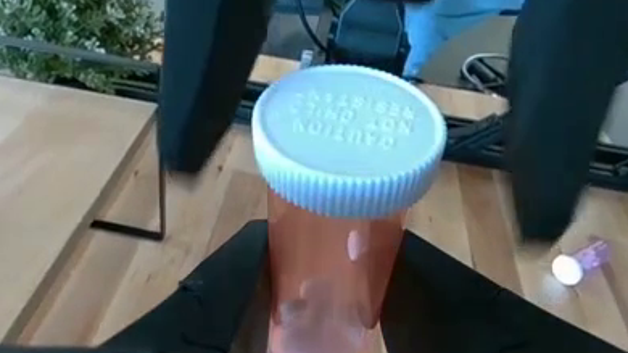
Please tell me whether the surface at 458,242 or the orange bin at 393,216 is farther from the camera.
not found
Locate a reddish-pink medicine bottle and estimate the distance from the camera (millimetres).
332,249, 79 mm
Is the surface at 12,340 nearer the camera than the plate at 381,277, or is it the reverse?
not visible
